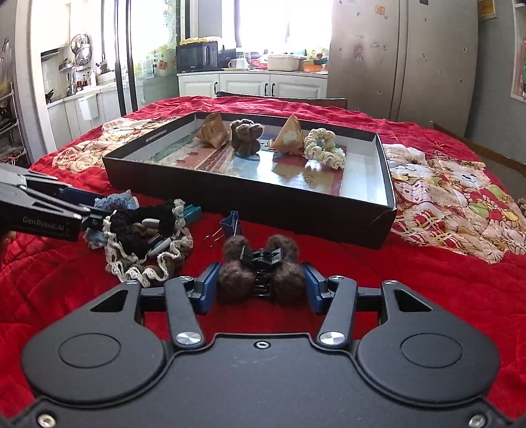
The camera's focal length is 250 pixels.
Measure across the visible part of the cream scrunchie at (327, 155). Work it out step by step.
Real size ~ 5.7 cm
Edges: (304, 139), (345, 154)
Size in pixels = sqrt((345 - 304)**2 + (154 - 139)**2) = 44 px
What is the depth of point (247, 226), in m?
0.212
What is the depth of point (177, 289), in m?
0.083
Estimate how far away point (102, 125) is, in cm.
49.0
